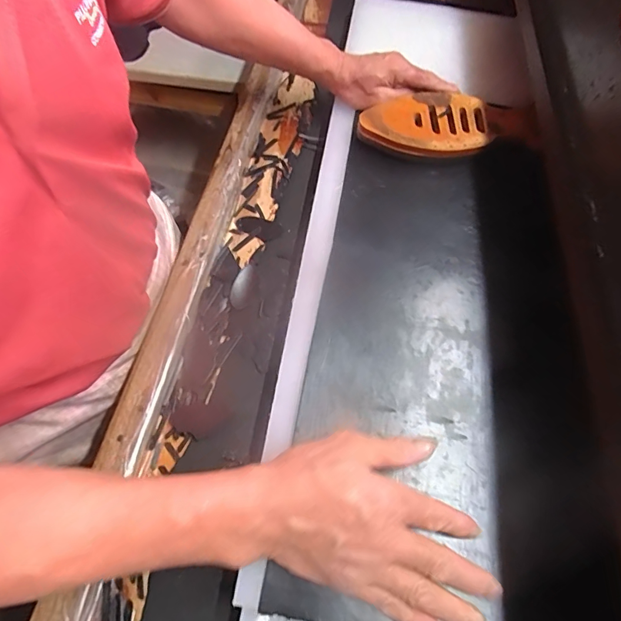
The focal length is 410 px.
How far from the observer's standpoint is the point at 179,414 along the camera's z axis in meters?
0.38

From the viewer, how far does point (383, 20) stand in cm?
66.8

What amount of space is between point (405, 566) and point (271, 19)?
0.53 metres

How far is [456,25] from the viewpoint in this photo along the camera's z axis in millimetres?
659

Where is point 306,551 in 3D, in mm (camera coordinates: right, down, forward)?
(-2, 156, 267)

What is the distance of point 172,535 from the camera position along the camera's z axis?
25.4 centimetres

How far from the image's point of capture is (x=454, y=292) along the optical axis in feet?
1.33

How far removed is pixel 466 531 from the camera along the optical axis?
11.70 inches

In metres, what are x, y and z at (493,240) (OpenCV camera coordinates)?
(0.193, -0.073, 0.434)

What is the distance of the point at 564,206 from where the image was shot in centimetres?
39.1

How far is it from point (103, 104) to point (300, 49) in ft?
0.98

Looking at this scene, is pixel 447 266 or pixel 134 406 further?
pixel 447 266

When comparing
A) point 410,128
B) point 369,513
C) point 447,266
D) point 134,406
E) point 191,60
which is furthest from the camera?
point 191,60

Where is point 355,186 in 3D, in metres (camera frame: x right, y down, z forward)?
(0.050, -0.139, 0.461)

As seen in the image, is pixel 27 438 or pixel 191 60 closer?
pixel 27 438

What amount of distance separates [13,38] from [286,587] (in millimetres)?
346

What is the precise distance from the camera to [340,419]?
34.0 centimetres

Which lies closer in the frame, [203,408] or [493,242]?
[203,408]

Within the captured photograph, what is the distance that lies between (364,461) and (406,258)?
0.22 m

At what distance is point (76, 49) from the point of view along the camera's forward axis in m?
0.23

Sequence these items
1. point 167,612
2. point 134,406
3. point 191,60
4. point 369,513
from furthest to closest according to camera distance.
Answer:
1. point 191,60
2. point 134,406
3. point 167,612
4. point 369,513

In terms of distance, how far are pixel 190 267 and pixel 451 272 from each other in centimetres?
26.9

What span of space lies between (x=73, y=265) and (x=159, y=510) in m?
0.16
